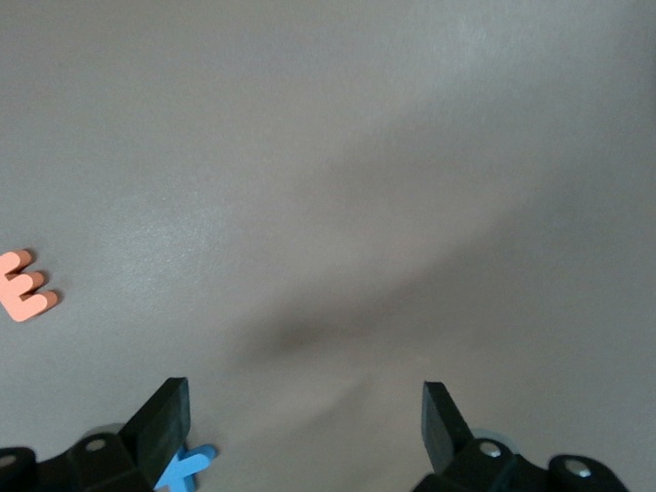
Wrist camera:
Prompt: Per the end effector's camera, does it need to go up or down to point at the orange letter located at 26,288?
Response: up

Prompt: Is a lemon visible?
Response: no

